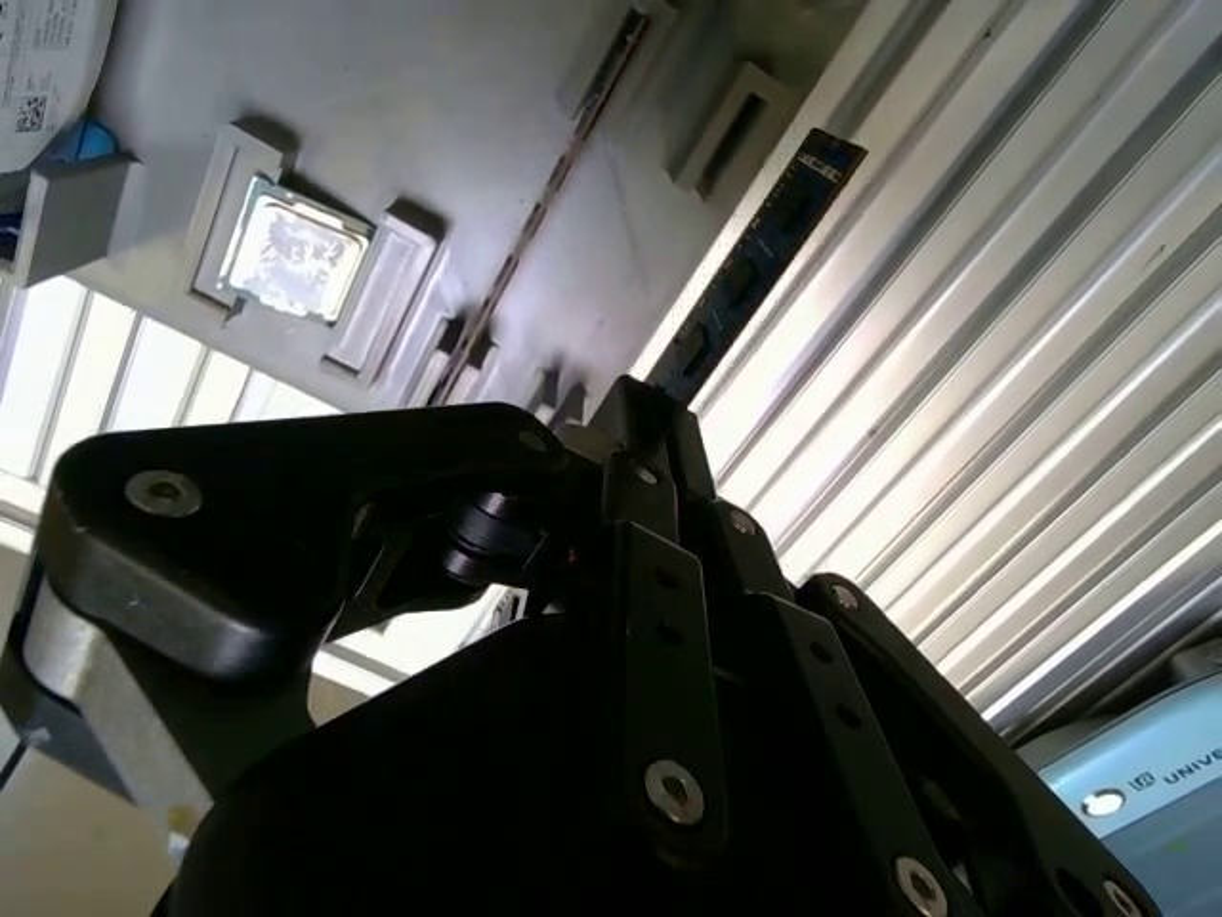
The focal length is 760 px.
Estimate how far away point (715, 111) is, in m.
0.214
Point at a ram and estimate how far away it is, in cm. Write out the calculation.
Pixel: (764, 251)
Opposite edges: (666, 390), (840, 139)
Size in the image = sqrt((840 - 666)^2 + (390 - 139)^2) = 305 px
Physical size: about 5.6 cm
Depth = focal length * physical size / size in the image = 760 * 5.6 / 305 = 14.0 cm
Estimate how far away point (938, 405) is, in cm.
26.4
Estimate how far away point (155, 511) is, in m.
0.070
